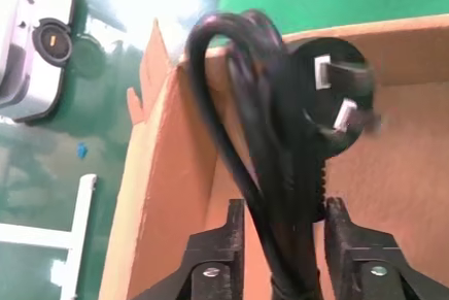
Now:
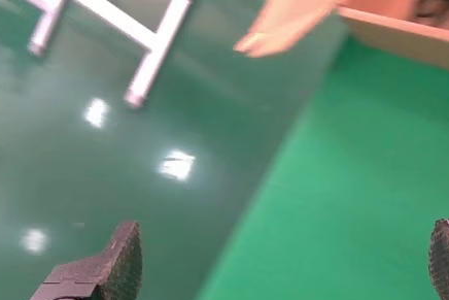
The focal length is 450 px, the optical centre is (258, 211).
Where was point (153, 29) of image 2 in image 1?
[68, 228]
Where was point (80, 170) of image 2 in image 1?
out of view
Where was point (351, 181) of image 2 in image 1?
out of view
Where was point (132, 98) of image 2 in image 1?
out of view
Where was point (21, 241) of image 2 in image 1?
out of view
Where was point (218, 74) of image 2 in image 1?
hidden
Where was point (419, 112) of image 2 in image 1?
out of view
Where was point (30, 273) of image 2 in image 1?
out of view
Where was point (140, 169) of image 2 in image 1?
out of view
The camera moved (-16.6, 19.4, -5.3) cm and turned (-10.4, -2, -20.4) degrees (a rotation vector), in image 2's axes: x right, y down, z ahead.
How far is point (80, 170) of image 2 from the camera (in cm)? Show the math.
Match in image 1: out of view, so can't triangulate
Estimated depth ≈ 168.8 cm
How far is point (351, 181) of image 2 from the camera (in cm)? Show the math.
Match in image 1: out of view, so can't triangulate
Estimated depth ≈ 34.7 cm
